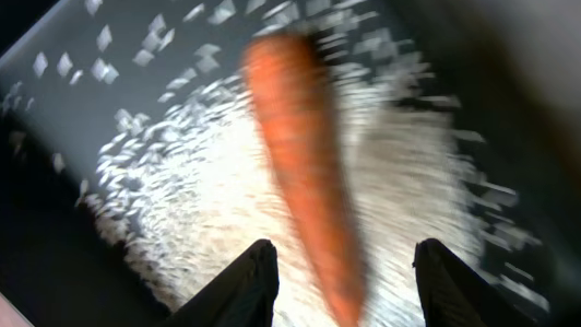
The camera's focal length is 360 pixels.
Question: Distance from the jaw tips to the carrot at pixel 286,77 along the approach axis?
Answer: 51 mm

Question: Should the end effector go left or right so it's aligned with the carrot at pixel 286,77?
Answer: left

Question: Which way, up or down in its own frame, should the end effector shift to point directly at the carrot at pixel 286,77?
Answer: up

